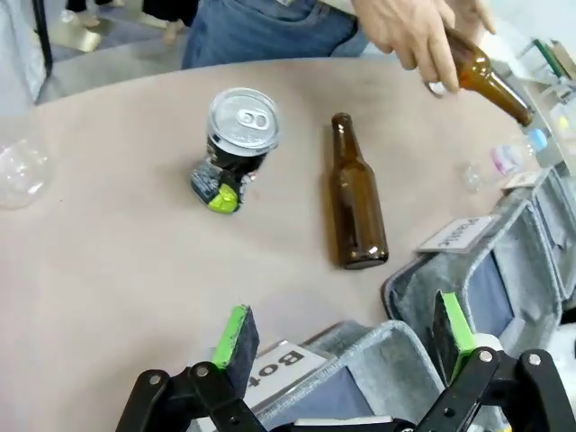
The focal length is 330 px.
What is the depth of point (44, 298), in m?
0.234
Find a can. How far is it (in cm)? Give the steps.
Pixel: (243, 119)
Edges: (207, 142), (264, 159)
Apparent span = √((264 − 207)² + (159 − 142)²) = 59 px
Real span ≈ 4.4 cm
Depth = focal length × real span / apparent span = 330 × 4.4 / 59 = 24.6 cm
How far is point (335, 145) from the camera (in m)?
0.387
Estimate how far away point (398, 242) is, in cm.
40.6
